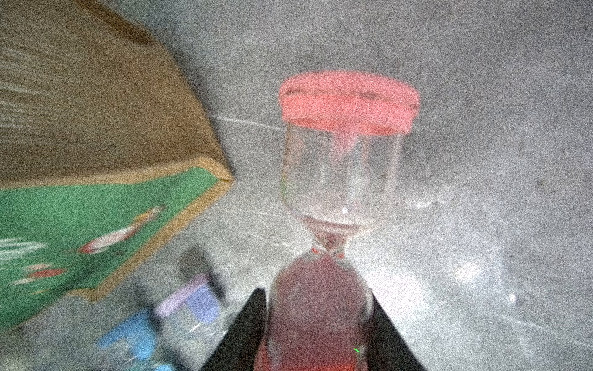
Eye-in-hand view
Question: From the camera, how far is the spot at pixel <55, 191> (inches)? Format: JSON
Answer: {"value_in": 4.0}

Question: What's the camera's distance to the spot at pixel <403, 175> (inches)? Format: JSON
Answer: {"value_in": 6.2}

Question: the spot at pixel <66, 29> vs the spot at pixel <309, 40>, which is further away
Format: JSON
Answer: {"value": "spot at pixel <309, 40>"}

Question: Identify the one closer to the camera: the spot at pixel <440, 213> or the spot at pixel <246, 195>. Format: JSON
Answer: {"value": "spot at pixel <440, 213>"}

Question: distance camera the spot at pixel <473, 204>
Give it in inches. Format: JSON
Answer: {"value_in": 5.8}

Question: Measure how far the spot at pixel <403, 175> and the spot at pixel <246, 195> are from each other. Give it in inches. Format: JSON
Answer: {"value_in": 5.3}

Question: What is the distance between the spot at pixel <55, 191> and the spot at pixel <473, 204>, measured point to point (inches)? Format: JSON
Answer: {"value_in": 9.7}

